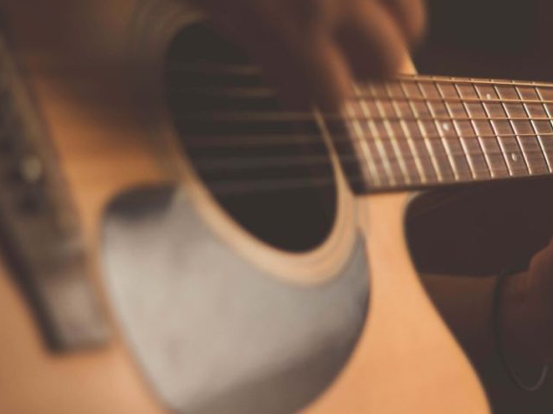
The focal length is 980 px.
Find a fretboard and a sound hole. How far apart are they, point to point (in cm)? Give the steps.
Fretboard: at (481, 132), depth: about 50.3 cm
Sound hole: at (249, 144), depth: about 41.0 cm
Gap across the image: about 10.4 cm
Depth gap = 50.3 - 41.0 = 9.3 cm
Straight-line distance = sqrt(gap across the image^2 + depth gap^2) = sqrt(10.4^2 + 9.3^2) = 14.0 cm
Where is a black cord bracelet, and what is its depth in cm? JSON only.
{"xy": [499, 340], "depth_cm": 61.8}
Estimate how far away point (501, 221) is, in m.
0.689
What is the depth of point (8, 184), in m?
0.335
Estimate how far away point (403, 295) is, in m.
0.459
